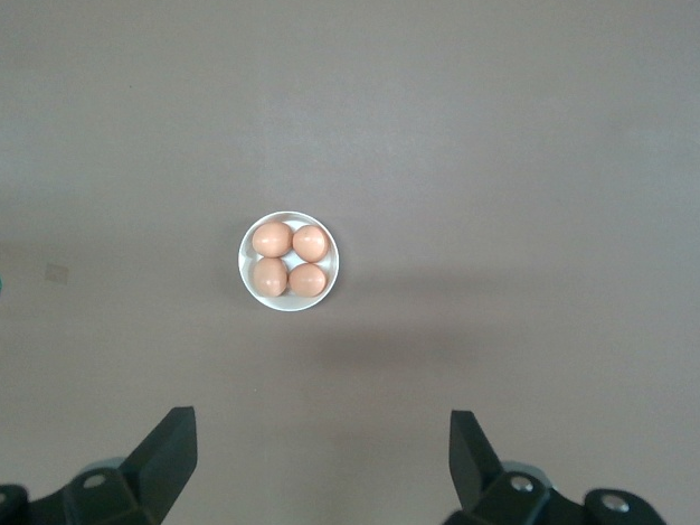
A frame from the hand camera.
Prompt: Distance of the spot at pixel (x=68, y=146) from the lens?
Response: The distance from the camera to the spot at pixel (x=68, y=146) is 21.6 inches.

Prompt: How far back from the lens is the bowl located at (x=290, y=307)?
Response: The range from the camera to the bowl located at (x=290, y=307) is 20.7 inches.

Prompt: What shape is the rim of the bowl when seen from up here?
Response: The rim of the bowl is round, like a circle.

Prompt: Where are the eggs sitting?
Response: The eggs are in a white bowl.

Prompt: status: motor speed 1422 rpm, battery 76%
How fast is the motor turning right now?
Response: The motor is turning at 1422 rpm.

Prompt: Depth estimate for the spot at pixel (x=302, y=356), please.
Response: In this image, the depth of the spot at pixel (x=302, y=356) is roughly 22.7 inches.

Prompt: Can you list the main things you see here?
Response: Eggs, a white bowl, black gripper parts

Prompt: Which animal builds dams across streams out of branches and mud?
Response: The beaver

